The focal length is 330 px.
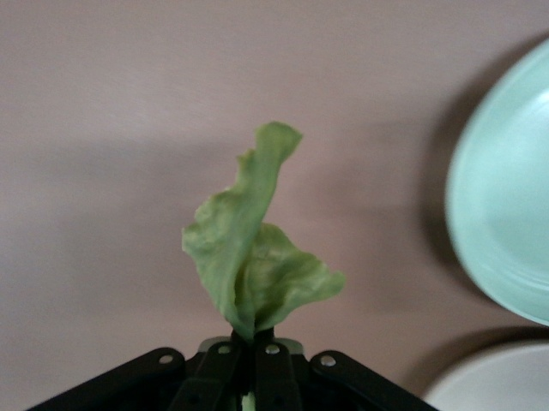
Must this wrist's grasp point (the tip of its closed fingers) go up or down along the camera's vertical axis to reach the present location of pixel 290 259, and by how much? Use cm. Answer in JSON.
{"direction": "up", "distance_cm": 4.1}

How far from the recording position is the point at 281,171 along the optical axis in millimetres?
242

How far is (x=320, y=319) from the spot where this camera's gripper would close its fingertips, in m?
0.123

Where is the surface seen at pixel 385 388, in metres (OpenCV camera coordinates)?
(0.032, 0.052, 0.096)

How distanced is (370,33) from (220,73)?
0.331ft

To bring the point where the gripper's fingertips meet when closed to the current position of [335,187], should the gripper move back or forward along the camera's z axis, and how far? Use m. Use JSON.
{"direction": "forward", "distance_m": 0.077}

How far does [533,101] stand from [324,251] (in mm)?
164

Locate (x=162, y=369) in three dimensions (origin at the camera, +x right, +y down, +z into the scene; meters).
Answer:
(-0.036, 0.051, 0.104)

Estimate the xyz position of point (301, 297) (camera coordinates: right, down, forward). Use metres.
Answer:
(0.010, 0.036, 0.134)

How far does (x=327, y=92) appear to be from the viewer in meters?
0.223

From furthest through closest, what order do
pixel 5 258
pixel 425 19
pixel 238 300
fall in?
pixel 5 258 > pixel 425 19 > pixel 238 300

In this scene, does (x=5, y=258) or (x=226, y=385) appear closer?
(x=226, y=385)

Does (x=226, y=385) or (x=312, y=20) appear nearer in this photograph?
(x=226, y=385)

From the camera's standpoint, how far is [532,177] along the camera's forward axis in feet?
0.698

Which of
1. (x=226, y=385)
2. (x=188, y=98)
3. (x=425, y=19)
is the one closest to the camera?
(x=226, y=385)

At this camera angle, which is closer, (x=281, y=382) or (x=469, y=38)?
(x=281, y=382)

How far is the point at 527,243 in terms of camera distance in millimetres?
224

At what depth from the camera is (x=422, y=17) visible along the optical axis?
0.667 ft

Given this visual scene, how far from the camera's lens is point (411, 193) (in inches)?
9.27

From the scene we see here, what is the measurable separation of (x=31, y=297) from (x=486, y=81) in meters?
0.409

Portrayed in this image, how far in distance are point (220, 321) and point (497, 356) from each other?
0.216 metres

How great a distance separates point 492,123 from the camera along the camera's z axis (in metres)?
0.201

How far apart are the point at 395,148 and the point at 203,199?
0.474ft

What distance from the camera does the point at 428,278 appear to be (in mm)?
252

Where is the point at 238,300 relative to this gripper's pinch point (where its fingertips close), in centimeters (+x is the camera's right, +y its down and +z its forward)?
(-0.5, -2.7, -3.5)

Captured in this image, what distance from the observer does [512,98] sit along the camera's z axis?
19.5cm

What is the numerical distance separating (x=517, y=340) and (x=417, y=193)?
0.479ft
